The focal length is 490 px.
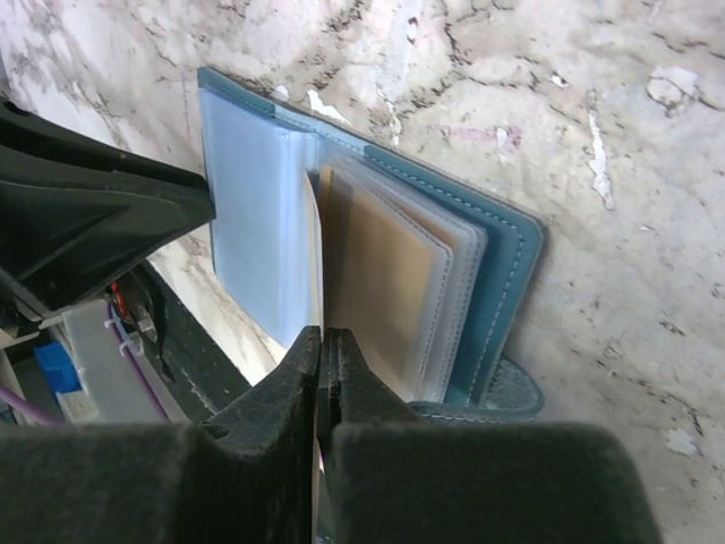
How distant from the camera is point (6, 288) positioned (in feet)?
0.602

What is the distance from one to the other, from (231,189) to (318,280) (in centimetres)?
6.8

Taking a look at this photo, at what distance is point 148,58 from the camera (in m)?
0.235

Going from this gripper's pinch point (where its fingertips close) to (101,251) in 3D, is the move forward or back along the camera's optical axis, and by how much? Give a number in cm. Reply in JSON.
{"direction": "forward", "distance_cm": 5.4}

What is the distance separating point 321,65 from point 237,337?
6.54 inches

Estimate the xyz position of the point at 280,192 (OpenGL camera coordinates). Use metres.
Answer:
(-0.029, 0.028, -0.173)

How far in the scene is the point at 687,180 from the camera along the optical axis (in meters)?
0.090

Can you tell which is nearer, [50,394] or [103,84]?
[103,84]

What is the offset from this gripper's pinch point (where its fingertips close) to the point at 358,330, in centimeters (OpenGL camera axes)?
(0.9, 0.0, -1.7)

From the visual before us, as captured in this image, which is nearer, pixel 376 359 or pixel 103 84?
pixel 376 359

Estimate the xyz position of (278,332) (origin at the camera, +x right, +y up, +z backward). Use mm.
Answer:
(-36, -26, -210)

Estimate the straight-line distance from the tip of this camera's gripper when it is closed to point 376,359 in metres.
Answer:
0.022

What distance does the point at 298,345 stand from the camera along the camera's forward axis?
124mm

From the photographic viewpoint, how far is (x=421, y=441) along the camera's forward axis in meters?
0.033

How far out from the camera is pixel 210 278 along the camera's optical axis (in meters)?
0.271

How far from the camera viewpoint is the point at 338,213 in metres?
0.156

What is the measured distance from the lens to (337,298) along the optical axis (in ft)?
0.552

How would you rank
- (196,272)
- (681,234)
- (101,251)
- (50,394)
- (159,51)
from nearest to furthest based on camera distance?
(681,234), (101,251), (159,51), (196,272), (50,394)

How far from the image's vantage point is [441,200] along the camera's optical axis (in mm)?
129

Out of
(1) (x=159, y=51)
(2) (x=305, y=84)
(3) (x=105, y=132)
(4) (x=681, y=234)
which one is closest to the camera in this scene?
(4) (x=681, y=234)

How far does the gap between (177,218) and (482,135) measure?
14.1 cm

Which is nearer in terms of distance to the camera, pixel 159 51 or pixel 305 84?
pixel 305 84

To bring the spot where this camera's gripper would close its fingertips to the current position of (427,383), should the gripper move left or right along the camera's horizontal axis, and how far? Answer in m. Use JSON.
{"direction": "right", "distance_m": 0.030}

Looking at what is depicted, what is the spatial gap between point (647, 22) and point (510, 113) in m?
0.031

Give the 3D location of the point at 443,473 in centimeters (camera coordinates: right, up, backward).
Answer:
(0.5, -1.3, -3.2)

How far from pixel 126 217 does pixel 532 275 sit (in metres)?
0.160
